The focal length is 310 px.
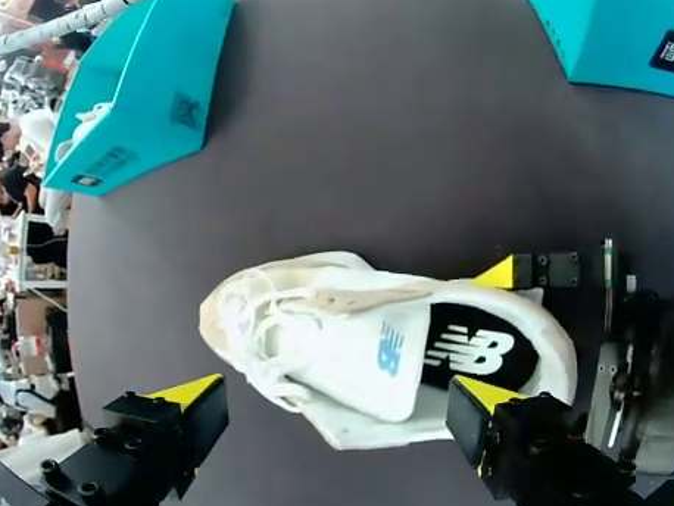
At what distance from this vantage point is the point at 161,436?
6.0 centimetres

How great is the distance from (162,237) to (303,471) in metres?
0.340

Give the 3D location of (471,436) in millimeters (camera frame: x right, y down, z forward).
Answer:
(43, 58, 80)

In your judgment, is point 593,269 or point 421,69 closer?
point 593,269

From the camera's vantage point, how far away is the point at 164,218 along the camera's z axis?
379 mm

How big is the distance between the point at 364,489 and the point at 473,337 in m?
0.193

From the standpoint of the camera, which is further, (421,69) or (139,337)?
(139,337)

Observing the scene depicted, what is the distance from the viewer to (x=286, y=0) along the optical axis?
0.328 m

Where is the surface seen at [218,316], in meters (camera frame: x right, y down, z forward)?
(-0.091, 0.049, 0.224)

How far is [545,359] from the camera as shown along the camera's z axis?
13.7cm

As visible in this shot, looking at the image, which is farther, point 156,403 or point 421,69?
point 421,69

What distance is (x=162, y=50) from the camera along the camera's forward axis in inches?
10.72

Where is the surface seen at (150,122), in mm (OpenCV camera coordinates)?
(-207, -147, 280)

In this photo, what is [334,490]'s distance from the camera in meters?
0.249

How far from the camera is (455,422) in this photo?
9.6cm

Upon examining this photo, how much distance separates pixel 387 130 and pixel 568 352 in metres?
0.222

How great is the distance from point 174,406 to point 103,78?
30.02 inches

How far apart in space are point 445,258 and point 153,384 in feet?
1.412

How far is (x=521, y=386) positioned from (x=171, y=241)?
40.6cm

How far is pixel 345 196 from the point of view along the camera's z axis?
269 millimetres

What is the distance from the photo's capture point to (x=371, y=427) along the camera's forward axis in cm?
14.6

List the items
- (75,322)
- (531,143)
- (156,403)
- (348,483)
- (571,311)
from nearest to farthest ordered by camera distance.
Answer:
(156,403)
(571,311)
(531,143)
(348,483)
(75,322)

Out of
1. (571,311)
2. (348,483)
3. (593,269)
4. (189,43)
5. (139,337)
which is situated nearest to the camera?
(593,269)
